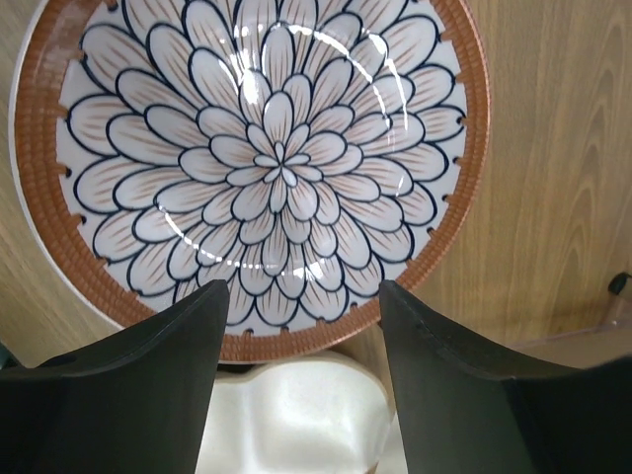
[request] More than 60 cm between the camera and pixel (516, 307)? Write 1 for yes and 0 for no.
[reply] 0
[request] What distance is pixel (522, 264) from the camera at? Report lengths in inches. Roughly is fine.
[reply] Estimated at 12 in.
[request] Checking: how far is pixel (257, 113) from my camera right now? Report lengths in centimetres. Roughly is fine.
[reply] 18 cm from the camera.
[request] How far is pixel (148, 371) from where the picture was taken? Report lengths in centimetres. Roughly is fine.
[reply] 8 cm, roughly.
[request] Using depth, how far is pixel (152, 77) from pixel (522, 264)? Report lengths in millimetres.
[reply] approx 293 mm
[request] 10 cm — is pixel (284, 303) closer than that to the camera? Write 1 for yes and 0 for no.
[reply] 0
